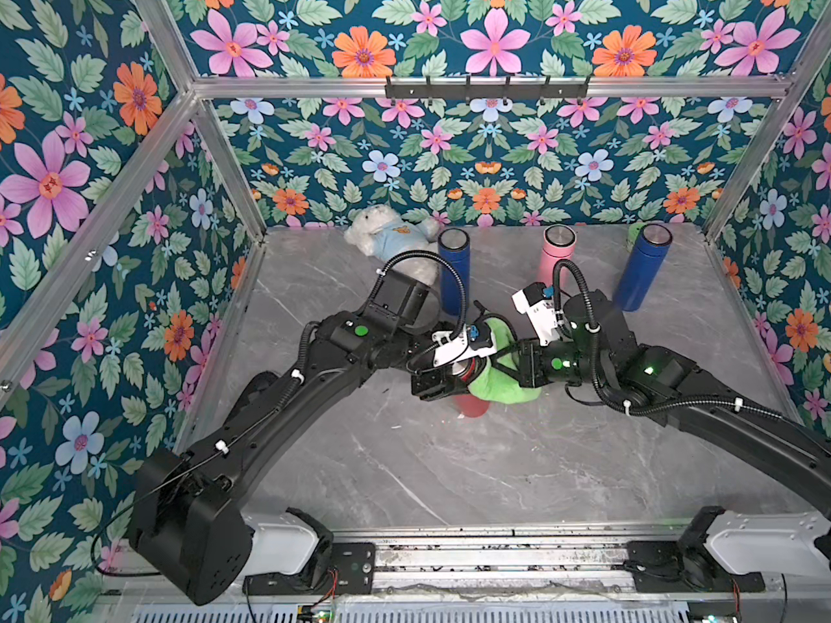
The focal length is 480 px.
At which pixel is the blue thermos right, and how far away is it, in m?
(642, 266), 0.965 m
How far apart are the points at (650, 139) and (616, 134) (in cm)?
7.9
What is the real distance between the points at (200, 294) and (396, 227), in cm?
44.8
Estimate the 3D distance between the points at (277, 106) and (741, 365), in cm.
110.8
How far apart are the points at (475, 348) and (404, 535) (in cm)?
38.3
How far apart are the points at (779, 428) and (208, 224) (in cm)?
109.3
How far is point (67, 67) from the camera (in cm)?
68.4
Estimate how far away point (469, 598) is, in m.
0.727
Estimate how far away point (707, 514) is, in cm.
67.6
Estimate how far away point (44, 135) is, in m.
0.643
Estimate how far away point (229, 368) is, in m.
0.995
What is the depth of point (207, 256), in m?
1.052
